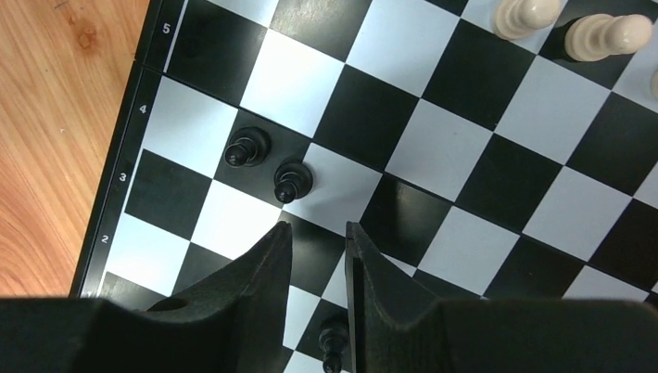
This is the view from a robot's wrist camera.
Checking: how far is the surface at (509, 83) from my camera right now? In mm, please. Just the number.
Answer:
146
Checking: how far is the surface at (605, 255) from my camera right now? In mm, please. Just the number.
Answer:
164
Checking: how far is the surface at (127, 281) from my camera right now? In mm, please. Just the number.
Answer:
184
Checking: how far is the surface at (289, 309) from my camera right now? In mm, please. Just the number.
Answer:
182
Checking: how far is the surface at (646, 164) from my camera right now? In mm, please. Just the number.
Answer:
151
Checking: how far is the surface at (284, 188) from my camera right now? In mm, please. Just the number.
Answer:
145
